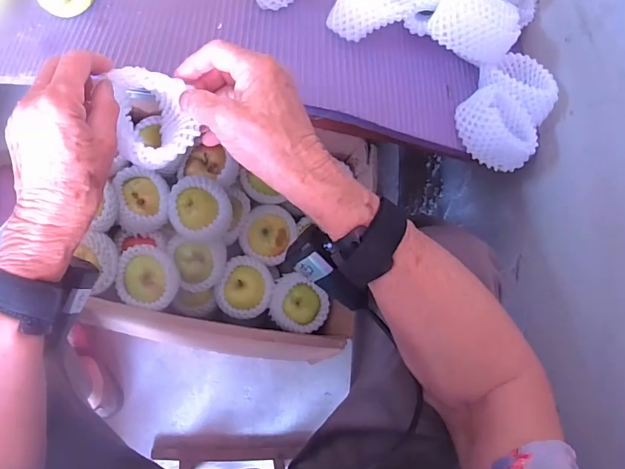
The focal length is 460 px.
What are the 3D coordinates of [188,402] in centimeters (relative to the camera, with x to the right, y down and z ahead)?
(-19.3, 28.3, 70.5)

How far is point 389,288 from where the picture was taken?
0.30m

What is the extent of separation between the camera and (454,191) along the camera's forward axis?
66.4cm

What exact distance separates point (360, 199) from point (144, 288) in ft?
1.13

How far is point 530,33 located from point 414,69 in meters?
0.19

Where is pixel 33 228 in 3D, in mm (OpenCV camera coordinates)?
(-164, -2, 234)

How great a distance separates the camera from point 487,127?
15.40 inches

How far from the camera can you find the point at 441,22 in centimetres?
37.4

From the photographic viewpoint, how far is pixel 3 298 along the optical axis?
22.1cm

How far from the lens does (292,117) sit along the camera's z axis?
0.28 metres

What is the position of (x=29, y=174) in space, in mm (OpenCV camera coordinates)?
(-167, -36, 232)

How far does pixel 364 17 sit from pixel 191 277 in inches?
15.41

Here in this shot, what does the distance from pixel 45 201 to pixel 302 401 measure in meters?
0.62

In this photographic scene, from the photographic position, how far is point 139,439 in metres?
0.66

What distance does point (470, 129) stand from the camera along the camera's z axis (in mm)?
412

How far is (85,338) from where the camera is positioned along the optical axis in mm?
660

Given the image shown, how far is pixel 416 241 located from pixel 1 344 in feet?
0.89

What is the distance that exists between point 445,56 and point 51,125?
15.77 inches
